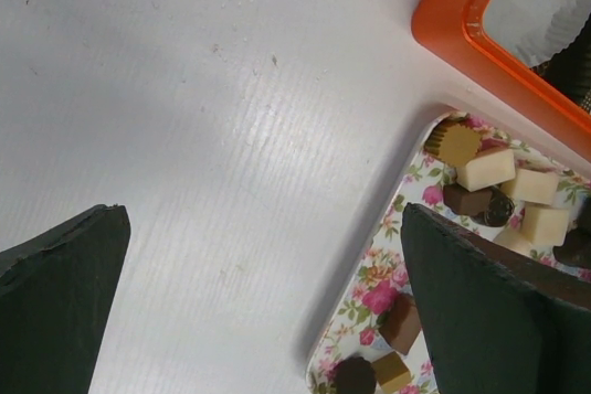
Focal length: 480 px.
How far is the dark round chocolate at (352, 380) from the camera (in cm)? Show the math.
Physical size: about 2.8 cm
Endpoints: (334, 380), (376, 380)
Apparent size = 376 - 334 = 42 px
Depth = focal length * physical size / apparent size = 480 * 2.8 / 42 = 32.0 cm
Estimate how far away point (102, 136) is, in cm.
26.5
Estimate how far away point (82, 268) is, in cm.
11.5
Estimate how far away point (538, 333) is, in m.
0.074
